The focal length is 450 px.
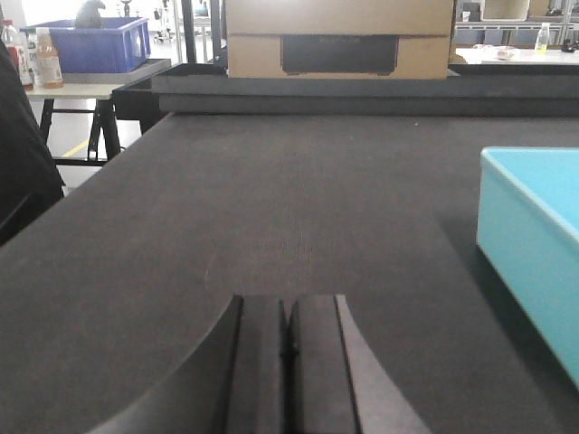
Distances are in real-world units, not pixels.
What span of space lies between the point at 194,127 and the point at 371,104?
36.8 cm

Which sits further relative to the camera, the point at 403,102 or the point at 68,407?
the point at 403,102

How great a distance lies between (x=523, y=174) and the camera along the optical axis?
449 mm

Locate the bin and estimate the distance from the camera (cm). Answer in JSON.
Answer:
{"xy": [534, 235], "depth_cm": 34.2}

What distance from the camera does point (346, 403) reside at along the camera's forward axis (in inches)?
2.98

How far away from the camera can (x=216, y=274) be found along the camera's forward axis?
41.9cm

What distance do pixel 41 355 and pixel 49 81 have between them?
1337mm

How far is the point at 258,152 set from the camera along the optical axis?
2.424ft

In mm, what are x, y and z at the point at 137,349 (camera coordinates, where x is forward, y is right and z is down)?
(334, -102, 111)

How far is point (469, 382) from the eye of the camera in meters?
0.30

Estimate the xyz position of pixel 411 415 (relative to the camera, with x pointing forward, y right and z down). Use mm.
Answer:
(73, 22, 35)

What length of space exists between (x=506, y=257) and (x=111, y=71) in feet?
4.80

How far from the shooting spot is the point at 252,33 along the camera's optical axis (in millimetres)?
944

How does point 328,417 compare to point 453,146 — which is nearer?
point 328,417

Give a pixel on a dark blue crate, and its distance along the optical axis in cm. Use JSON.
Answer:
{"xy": [90, 44], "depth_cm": 150.8}

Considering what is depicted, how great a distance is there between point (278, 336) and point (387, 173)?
57.9 cm

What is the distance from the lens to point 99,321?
36.5cm

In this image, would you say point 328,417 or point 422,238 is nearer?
point 328,417

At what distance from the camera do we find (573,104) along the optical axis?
930 millimetres
